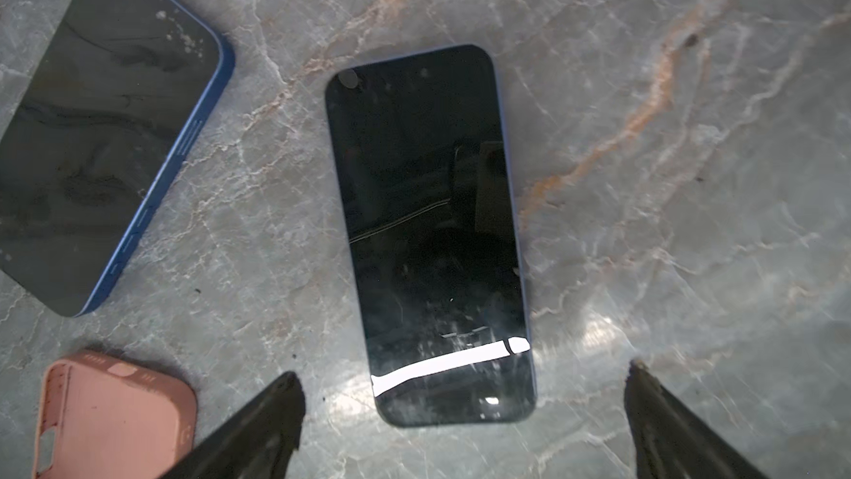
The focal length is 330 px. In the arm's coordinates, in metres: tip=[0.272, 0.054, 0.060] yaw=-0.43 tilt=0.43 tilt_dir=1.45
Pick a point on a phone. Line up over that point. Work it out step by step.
Phone: at (415, 123)
Spot straight below the gripper: (472, 324)
Gap right in the image: about -0.022 m
Gap up in the image: about 0.079 m
Image right, in the arm's axes = (cos(yaw), sin(yaw)) = (cos(-0.43), sin(-0.43)) = (0.909, -0.417)
Image up, in the arm's axes = (-sin(yaw), cos(yaw)) = (0.417, 0.909)
Move = gap right * image right + gap up * image up = -0.022 * (0.909, -0.417) + 0.079 * (0.417, 0.909) = (0.013, 0.081) m
Target = tip + move = (0.272, 0.054) + (0.013, 0.081) = (0.285, 0.135) m
Length of the move = sqrt(0.013^2 + 0.081^2) = 0.082 m
Lined up before moving (within 0.02 m)? 0.082 >= 0.02, so no
